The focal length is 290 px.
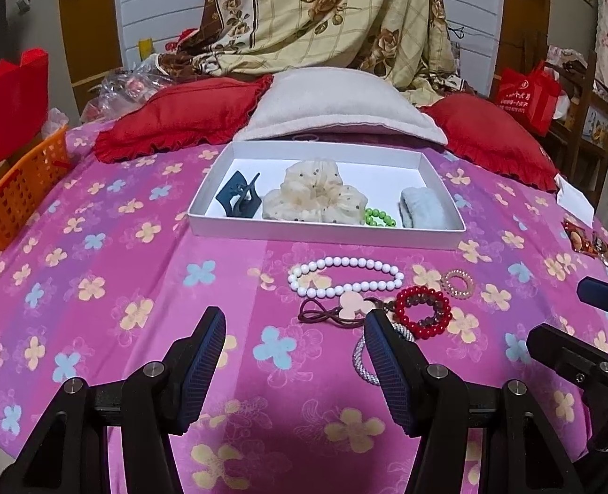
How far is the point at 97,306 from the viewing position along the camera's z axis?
0.26m

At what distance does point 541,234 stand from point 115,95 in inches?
44.98

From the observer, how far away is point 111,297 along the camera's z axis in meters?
0.27

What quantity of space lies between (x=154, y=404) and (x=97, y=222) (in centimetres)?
41.6

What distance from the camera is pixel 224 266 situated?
1.018 feet

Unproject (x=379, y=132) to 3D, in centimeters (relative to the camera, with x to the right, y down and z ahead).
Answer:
(15.6, -23.4, 54.7)

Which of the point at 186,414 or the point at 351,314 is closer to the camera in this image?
the point at 186,414

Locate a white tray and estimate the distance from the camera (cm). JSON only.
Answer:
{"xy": [326, 232], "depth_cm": 32.4}

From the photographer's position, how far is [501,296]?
0.28 m

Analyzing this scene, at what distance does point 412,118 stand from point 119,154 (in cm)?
61.7

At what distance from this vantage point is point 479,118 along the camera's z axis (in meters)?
0.54

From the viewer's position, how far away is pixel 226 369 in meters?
0.23

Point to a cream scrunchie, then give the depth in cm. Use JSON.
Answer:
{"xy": [314, 199], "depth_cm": 35.2}

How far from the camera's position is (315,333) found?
0.837ft

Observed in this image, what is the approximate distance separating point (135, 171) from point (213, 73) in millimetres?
547

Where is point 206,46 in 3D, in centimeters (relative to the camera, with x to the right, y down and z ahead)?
(-36.2, -76.0, 85.9)

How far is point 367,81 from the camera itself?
0.56 meters

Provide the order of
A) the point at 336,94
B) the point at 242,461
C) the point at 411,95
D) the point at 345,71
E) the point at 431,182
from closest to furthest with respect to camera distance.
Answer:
the point at 242,461, the point at 431,182, the point at 336,94, the point at 345,71, the point at 411,95

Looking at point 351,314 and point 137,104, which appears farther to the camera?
point 137,104

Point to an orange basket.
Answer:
(6, 201)
